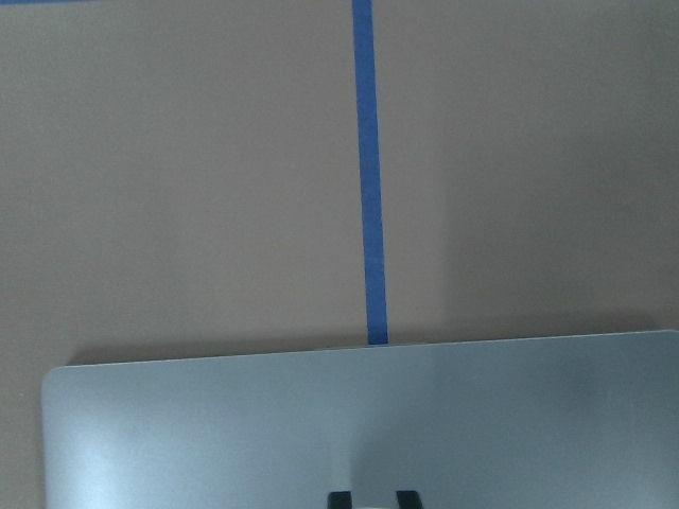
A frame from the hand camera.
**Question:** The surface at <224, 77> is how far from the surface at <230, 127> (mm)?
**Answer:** 25 mm.

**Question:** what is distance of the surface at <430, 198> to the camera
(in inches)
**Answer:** 9.6 in.

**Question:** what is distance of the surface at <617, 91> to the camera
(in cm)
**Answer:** 24.8 cm.

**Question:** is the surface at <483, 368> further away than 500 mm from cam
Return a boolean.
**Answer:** False

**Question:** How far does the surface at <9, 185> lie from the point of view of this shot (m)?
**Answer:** 0.240 m.

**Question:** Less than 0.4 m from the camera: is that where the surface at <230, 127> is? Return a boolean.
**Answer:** True

